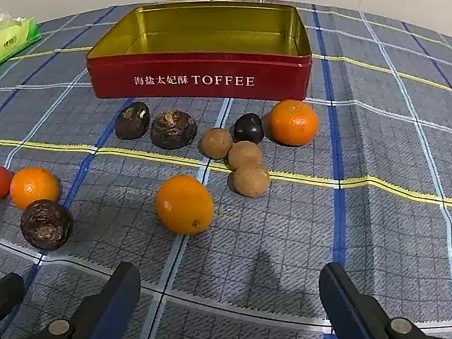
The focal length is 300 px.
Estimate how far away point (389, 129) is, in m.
0.26
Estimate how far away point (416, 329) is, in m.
0.07
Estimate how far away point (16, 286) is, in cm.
13.4
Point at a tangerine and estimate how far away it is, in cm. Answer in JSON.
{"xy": [293, 122], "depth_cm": 22.7}
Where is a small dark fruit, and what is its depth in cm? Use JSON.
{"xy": [249, 128], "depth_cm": 23.3}
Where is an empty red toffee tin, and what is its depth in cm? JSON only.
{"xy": [201, 65], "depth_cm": 26.0}
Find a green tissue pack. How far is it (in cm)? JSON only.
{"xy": [8, 41], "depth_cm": 39.6}
